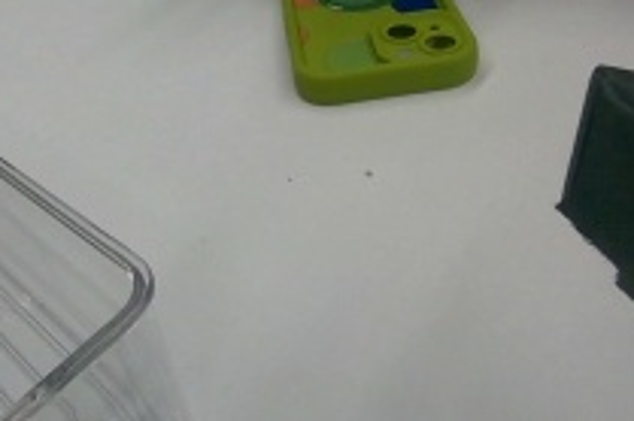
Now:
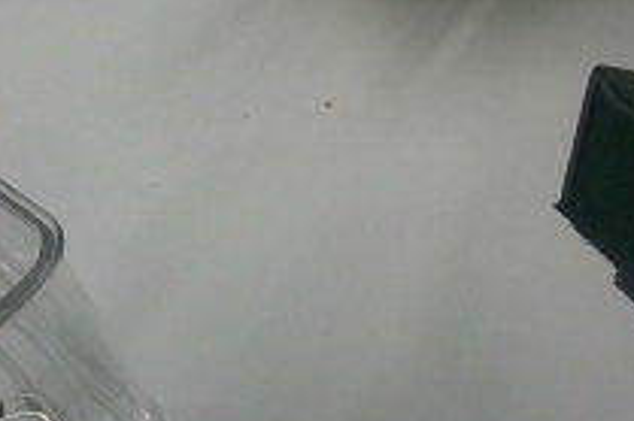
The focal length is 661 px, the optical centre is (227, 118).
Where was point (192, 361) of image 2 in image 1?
[253, 404]
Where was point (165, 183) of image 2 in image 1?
[223, 234]
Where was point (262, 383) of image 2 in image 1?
out of view
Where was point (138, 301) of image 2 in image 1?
[199, 344]
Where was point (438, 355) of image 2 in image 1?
[490, 410]
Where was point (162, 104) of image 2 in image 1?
[219, 160]
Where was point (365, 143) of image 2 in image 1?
[414, 207]
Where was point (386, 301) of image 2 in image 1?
[438, 356]
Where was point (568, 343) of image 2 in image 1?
[615, 405]
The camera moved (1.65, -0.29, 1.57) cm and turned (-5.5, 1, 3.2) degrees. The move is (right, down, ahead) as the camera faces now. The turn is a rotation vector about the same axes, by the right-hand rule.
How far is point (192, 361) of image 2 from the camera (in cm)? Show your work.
In image 1: (253, 404)
Lens distortion: small
Corrected for the turn = (253, 404) rotated by (5.5, -1, -3.2) degrees = (254, 330)
Shift in x = 254 - 192 = 62 px
Pixels from centre = 254 - 227 = 27 px
Depth = (focal length · move right - pixels from centre · move ahead) / shift = (661 · 1.65 - 27 · 1.57) / 62 = (1090.65 - 42.39) / 62 = 1048.26 / 62 = 16.9 cm
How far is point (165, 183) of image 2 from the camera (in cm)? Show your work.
In image 1: (223, 234)
Lens distortion: small
Corrected for the turn = (223, 234) rotated by (5.5, -1, -3.2) degrees = (216, 170)
Shift in x = 216 - 165 = 51 px
Pixels from centre = 216 - 227 = -11 px
Depth = (focal length · move right - pixels from centre · move ahead) / shift = (661 · 1.65 - (-11) · 1.57) / 51 = (1090.65 - (-17.27)) / 51 = 1107.92 / 51 = 21.7 cm
